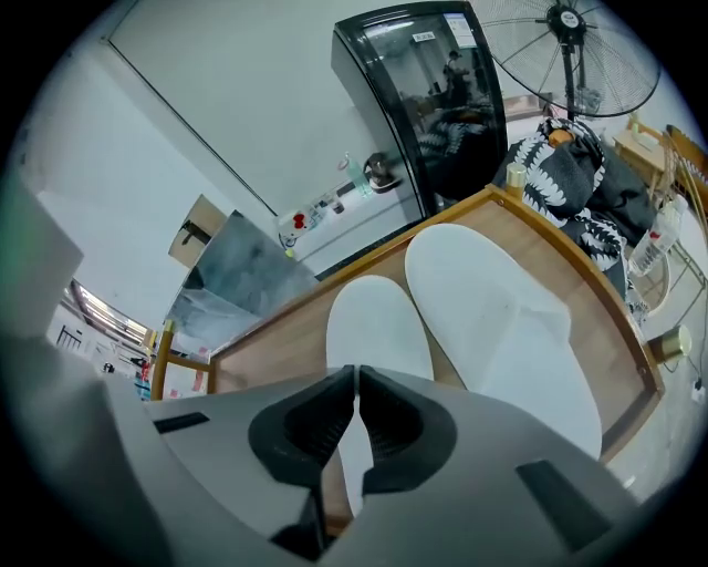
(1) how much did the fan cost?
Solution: can't tell from the photo
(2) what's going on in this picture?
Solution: a gripper is held over a pair of white slippers lying in a wooden tray-like surface, with a fan, a dark glass-fronted cabinet and some clothes in the room behind.
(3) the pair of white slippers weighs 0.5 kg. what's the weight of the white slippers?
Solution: the pair weighs 0.5 kg.
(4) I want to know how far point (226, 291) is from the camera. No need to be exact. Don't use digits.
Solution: five hundred thirty-six millimetres
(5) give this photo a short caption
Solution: gripper above white slippers
